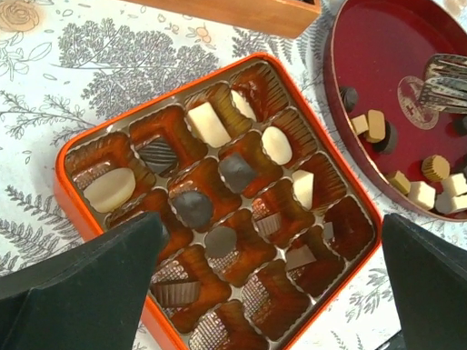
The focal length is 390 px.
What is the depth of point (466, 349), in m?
0.085
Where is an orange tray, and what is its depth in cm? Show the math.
Position in the image: (225, 336)
Opposite edges: (148, 102), (306, 328)
Size in pixels = √((306 - 148)² + (328 - 102)²) = 276 px
Real size ≈ 18.2 cm
Distance from the camera = focal length · real size / size in pixels = 390 · 18.2 / 276 = 25.7 cm
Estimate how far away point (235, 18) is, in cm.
36.1
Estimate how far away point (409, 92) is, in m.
0.474
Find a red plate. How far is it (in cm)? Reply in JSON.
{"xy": [394, 27], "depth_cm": 49.7}
